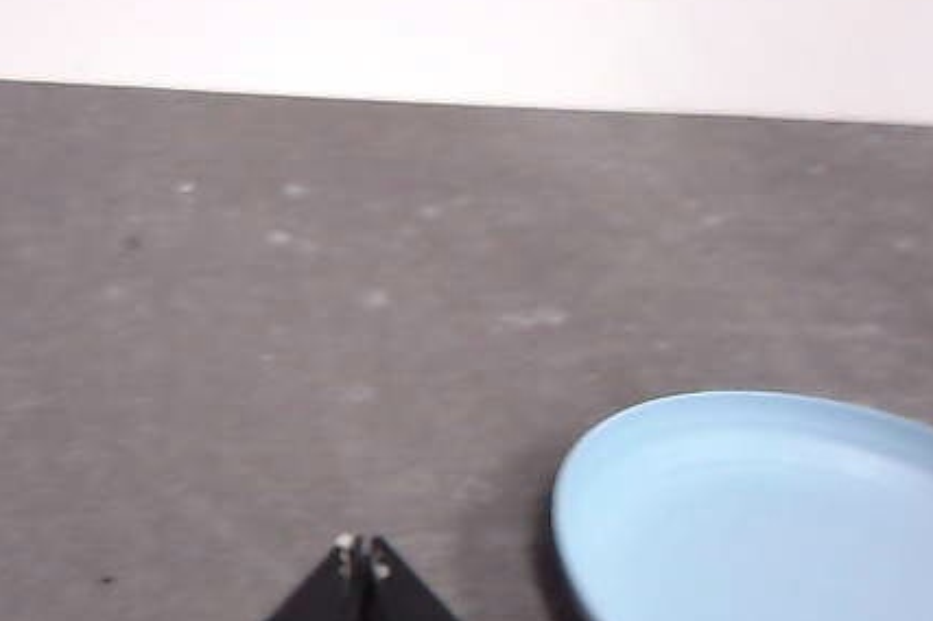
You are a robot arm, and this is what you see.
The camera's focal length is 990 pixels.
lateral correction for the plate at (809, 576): right
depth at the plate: 33 cm
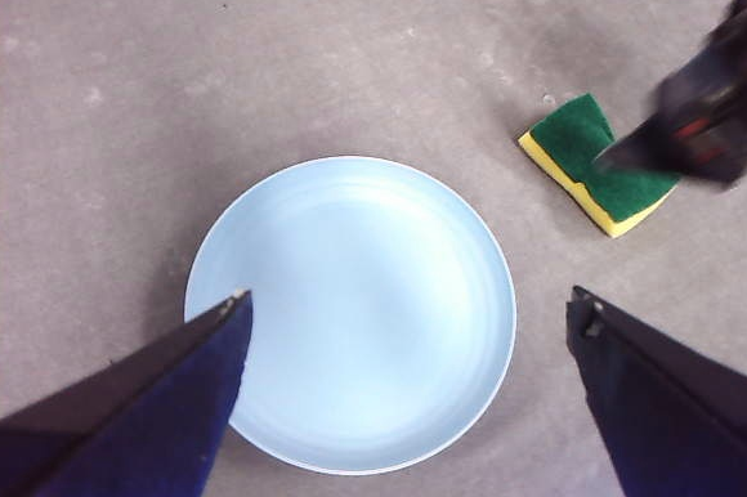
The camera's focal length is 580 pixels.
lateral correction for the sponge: right
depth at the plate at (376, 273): 39 cm
